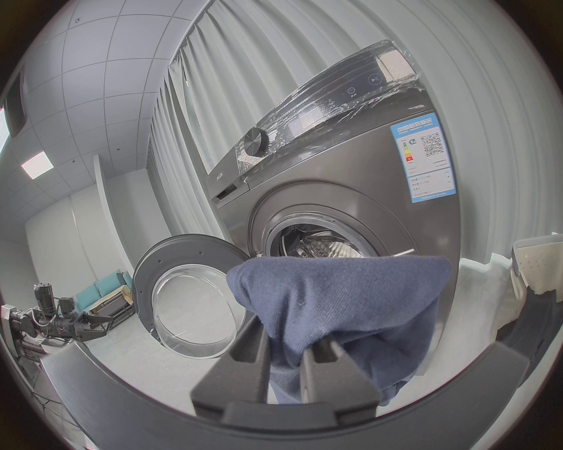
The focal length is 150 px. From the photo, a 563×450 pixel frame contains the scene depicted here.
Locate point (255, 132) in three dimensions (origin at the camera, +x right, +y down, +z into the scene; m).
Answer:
(-0.053, -0.183, 0.275)

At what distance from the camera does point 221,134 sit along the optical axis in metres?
1.09

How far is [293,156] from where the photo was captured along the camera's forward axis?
261 millimetres

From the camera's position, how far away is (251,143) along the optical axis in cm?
28.9

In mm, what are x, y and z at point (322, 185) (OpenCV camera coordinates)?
(71, -69, 261)

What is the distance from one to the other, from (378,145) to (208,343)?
700 mm

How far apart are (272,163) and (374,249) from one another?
0.25 m

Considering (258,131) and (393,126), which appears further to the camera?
(258,131)

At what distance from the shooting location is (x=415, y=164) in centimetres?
15.5

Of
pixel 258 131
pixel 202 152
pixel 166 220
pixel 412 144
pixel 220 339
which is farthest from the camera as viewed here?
pixel 166 220

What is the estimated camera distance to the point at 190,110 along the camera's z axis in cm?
116.1

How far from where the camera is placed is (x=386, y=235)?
22.3 centimetres

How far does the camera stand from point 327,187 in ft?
0.84

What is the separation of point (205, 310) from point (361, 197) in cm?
52.3

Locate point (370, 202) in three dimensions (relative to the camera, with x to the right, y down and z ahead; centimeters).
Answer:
(14.0, -3.4, 21.9)

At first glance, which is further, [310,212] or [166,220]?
[166,220]

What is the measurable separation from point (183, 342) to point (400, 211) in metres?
0.68

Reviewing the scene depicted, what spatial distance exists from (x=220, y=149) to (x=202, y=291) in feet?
3.80

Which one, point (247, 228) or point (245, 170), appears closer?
point (245, 170)

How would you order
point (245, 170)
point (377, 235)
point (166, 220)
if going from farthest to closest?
1. point (166, 220)
2. point (245, 170)
3. point (377, 235)

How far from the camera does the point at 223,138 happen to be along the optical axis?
42.97 inches

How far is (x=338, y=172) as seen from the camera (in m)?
0.23

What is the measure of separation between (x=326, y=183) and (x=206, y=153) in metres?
1.40
